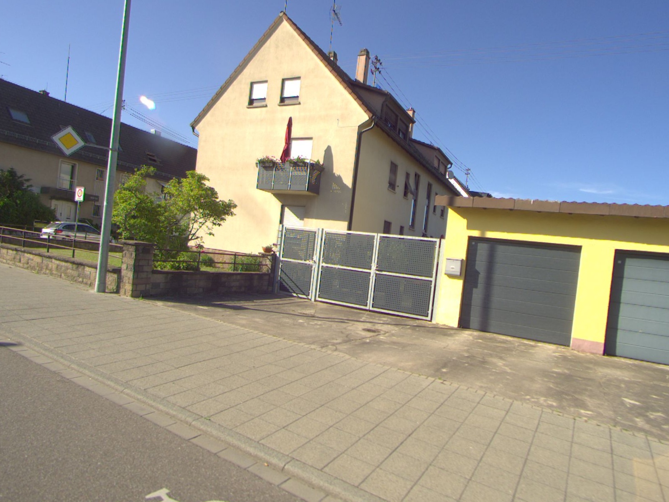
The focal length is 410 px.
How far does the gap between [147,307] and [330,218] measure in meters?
9.85

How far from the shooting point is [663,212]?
24.9 feet

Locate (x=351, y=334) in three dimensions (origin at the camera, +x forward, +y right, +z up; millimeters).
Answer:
(7549, 323, -1485)

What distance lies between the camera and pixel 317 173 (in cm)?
1705

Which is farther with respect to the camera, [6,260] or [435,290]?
[6,260]

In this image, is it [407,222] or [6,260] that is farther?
[407,222]

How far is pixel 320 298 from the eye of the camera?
11.8m

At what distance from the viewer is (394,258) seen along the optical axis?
10619mm

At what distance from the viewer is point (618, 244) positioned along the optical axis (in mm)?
8301

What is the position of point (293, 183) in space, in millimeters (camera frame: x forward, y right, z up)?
(16379, -1608, 2566)

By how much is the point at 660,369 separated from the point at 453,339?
3.78 m

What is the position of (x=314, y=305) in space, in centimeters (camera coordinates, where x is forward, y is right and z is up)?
(1101, -53, -140)

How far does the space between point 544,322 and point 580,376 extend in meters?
2.85

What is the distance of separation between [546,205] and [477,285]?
89.9 inches

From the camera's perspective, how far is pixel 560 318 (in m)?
8.83

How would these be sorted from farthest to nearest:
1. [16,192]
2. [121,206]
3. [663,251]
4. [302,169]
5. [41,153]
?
1. [41,153]
2. [16,192]
3. [302,169]
4. [121,206]
5. [663,251]

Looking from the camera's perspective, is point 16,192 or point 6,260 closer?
point 6,260

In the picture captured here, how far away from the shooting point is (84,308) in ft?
23.3

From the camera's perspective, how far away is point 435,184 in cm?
2658

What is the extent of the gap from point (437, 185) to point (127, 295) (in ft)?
73.0

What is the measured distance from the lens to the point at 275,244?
1449 cm

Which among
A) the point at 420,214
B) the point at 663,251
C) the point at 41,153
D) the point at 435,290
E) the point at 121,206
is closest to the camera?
the point at 663,251

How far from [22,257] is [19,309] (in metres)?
5.68
